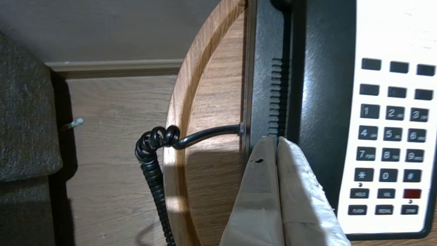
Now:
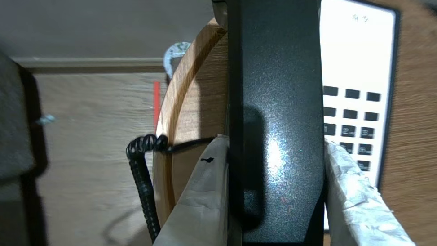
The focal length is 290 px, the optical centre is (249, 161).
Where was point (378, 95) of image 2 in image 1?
[432, 67]
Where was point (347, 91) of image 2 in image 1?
[393, 64]
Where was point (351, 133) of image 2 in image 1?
[399, 116]
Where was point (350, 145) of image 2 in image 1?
[398, 130]
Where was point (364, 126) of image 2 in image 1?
[415, 107]
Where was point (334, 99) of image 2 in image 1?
[376, 74]
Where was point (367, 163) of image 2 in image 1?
[421, 152]
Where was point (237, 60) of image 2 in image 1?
moved
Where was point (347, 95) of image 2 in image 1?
[392, 69]
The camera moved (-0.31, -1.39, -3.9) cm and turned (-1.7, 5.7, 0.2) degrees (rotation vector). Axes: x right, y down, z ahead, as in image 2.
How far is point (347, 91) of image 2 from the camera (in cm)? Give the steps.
Match in image 1: (393, 64)
Lens distortion: small
Corrected for the turn = (393, 64) rotated by (1.7, -5.7, -0.2) degrees = (360, 58)
Parallax in y = 58 - 91 = -33 px
Pixels from centre = 58 - 161 = -103 px
Depth = (focal length × move down - pixels from centre × move ahead) / parallax = (290 × (-1.39) - (-103) × (-3.9)) / (-33) = (-403.1 - 401.7) / (-33) = -804.8 / (-33) = 24.4 cm
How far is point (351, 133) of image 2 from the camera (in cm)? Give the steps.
Match in image 1: (399, 116)
Lens distortion: small
Corrected for the turn = (399, 116) rotated by (1.7, -5.7, -0.2) degrees = (365, 109)
Parallax in y = 109 - 133 = -24 px
Pixels from centre = 109 - 161 = -52 px
Depth = (focal length × move down - pixels from centre × move ahead) / parallax = (290 × (-1.39) - (-52) × (-3.9)) / (-24) = (-403.1 - 202.8) / (-24) = -605.9 / (-24) = 25.2 cm
